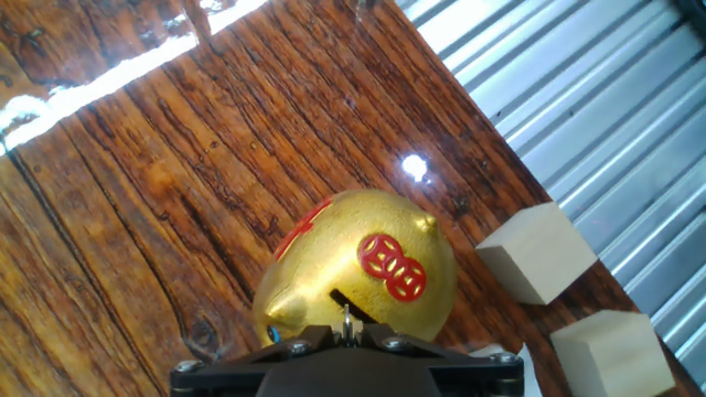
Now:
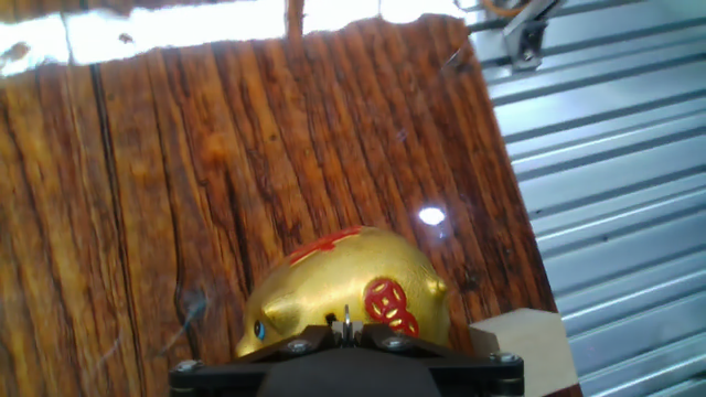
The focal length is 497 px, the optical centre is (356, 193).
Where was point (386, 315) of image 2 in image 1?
[387, 269]
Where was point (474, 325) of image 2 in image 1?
[480, 246]
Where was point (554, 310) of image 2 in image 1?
[549, 200]
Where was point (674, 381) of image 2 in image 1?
[686, 221]
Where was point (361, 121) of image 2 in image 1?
[294, 95]
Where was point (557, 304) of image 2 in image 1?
[550, 194]
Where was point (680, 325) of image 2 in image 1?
[672, 167]
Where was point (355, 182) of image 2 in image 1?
[313, 156]
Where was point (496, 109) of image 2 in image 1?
[420, 29]
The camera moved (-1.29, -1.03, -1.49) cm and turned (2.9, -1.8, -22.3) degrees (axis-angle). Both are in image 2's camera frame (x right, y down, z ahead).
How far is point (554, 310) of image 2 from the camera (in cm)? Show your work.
Same point in image 1: (549, 200)
Lens distortion: small
With the camera's turn undone = (549, 200) rotated by (-2.9, 1.8, 22.3) degrees = (546, 302)
Shift in x = 546 - 554 = -8 px, too small to triangulate
Depth by eye ≈ 48.1 cm
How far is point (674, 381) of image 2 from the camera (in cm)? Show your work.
Same point in image 1: (686, 221)
Lens distortion: small
With the camera's turn undone = (686, 221) rotated by (-2.9, 1.8, 22.3) degrees = (671, 377)
Shift in y = 377 - 381 = -4 px, too small to triangulate
Depth by eye ≈ 49.7 cm
